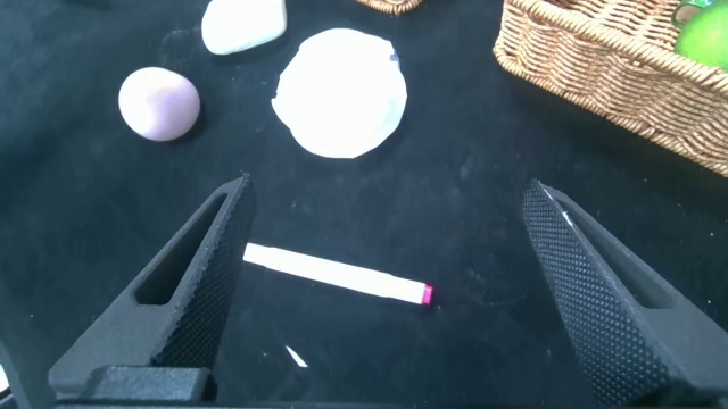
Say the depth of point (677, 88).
approx. 7.9 in

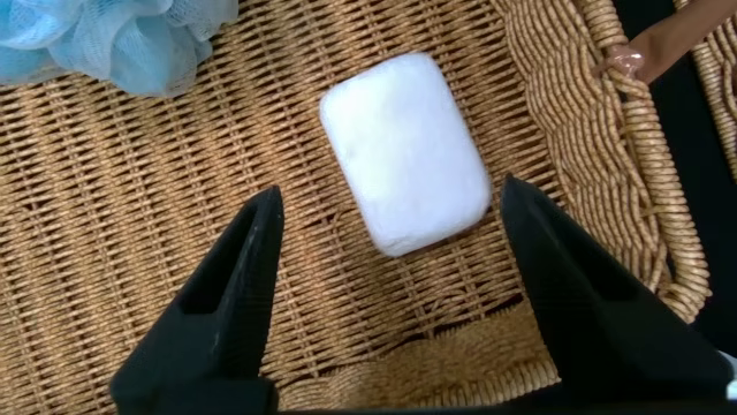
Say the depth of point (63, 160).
approx. 7.7 in

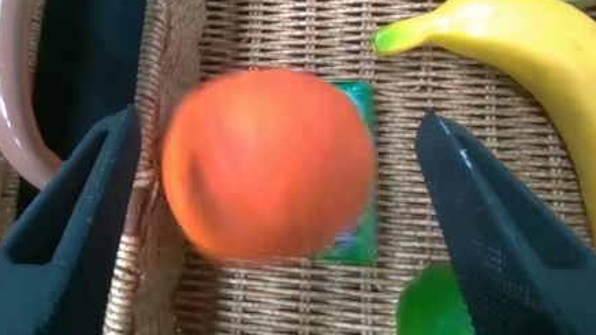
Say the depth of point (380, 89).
approx. 9.1 in

